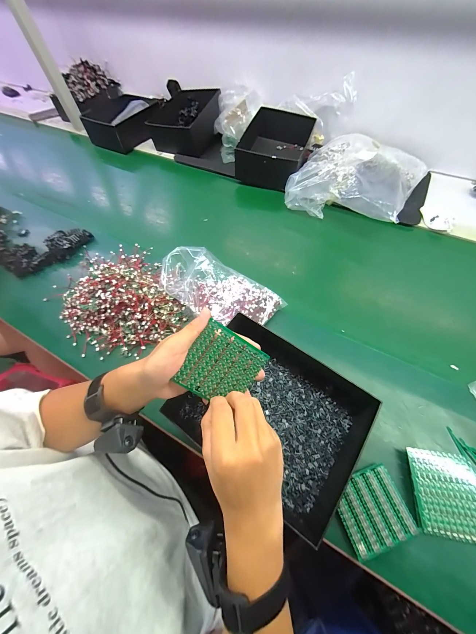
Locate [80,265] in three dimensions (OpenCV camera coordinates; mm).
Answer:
(-386, -127, 570)

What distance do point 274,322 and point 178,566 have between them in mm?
382

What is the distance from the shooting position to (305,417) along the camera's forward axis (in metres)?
0.342

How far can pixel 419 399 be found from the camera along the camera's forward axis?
0.390 meters

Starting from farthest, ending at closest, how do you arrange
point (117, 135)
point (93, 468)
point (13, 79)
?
point (13, 79) → point (117, 135) → point (93, 468)

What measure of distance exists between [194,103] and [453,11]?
75.2 centimetres

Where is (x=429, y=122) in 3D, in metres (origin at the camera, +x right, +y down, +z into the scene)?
(0.593, -0.604, 0.722)

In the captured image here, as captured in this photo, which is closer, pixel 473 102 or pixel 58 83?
pixel 473 102

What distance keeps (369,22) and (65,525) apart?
3.790ft

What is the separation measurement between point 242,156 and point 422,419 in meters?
0.736

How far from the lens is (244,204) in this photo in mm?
774

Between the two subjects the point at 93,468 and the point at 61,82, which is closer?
the point at 93,468

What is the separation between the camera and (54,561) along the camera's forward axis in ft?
0.643

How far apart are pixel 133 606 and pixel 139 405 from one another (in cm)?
18.2

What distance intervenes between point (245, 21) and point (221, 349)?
3.416 feet

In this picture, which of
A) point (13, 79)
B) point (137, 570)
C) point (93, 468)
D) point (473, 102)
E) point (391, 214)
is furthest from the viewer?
point (13, 79)

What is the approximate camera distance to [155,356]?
247 mm

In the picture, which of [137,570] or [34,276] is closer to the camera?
[137,570]

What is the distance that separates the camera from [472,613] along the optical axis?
271 millimetres

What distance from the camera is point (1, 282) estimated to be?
562mm

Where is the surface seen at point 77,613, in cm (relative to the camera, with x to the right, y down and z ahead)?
(-12.5, 23.0, 18.1)

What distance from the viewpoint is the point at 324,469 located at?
1.039ft

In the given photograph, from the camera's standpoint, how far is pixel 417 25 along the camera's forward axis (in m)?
0.586
